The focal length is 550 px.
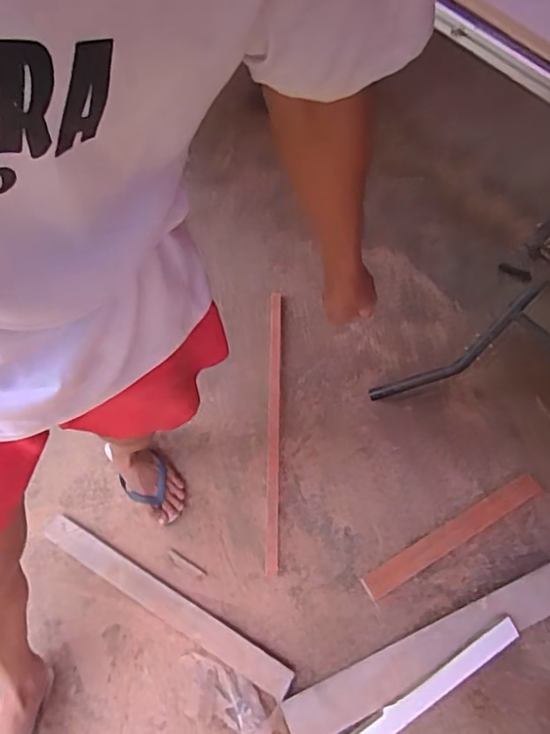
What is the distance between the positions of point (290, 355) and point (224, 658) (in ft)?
2.494

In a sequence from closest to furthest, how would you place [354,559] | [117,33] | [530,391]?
[117,33] → [354,559] → [530,391]

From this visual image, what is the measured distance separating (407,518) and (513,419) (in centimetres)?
44.9

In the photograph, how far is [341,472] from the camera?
1321mm

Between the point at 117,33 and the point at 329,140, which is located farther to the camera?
the point at 329,140

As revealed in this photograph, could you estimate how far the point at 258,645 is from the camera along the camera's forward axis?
3.643ft

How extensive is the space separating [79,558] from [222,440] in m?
0.409

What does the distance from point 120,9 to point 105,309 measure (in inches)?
10.15

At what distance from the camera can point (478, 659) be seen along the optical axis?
1139 millimetres

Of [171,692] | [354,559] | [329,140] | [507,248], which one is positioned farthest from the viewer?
[507,248]

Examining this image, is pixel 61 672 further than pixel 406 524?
No

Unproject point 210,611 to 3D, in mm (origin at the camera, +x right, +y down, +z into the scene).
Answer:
(-134, 508, 1135)

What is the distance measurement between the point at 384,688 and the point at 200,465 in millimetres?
603

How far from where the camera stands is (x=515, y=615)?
1.192 meters

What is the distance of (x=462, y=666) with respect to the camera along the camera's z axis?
113.0 cm

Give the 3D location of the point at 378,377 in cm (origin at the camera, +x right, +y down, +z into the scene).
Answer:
(27.5, 2.9, 144.7)

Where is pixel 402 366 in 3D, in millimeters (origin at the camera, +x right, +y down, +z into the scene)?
(340, -1, 1459)

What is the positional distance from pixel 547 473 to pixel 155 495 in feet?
3.325

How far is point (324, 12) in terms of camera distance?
0.279 m

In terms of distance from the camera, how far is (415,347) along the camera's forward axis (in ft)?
4.904

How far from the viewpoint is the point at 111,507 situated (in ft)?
4.068

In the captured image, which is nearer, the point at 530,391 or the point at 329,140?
the point at 329,140

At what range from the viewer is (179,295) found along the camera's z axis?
1.699 feet
